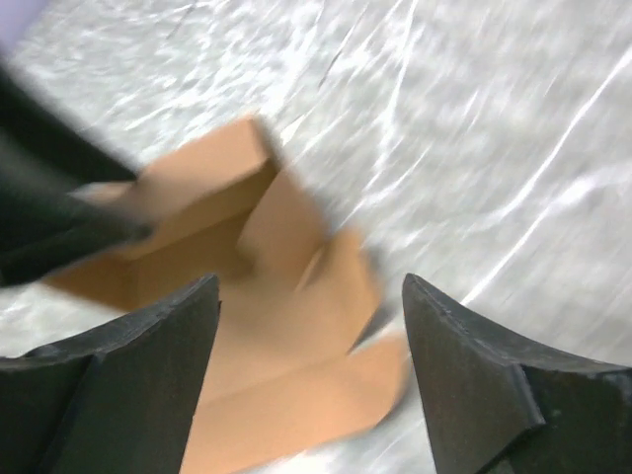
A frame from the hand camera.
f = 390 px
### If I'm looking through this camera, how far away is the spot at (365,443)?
24.6 centimetres

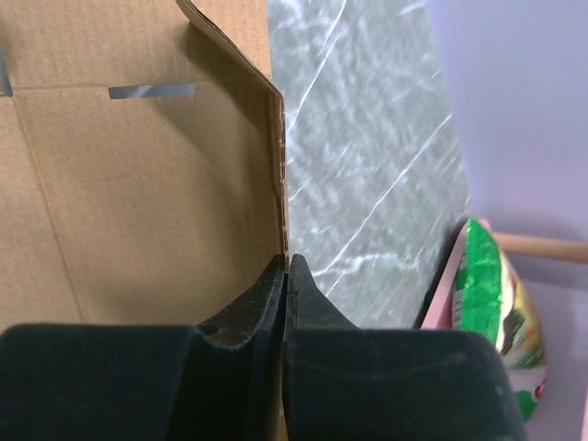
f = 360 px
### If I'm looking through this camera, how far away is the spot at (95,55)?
13.9 centimetres

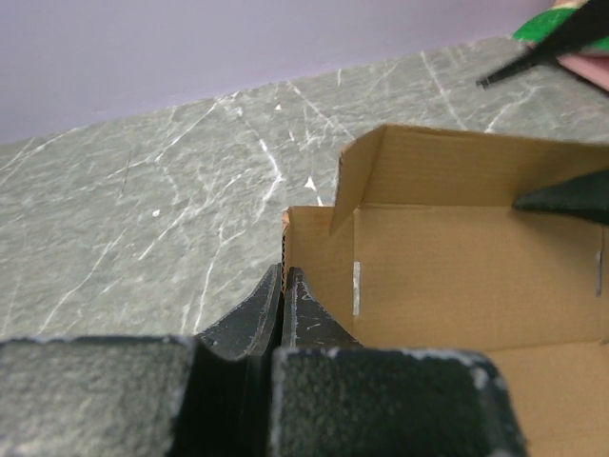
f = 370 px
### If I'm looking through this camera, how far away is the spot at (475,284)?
22.0 centimetres

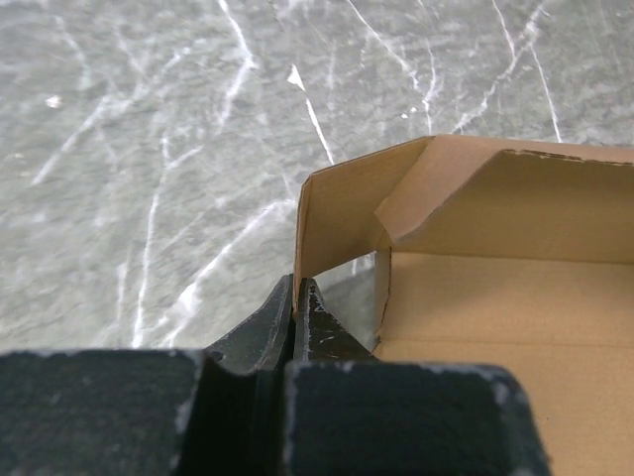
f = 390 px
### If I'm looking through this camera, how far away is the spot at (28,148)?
25.8 centimetres

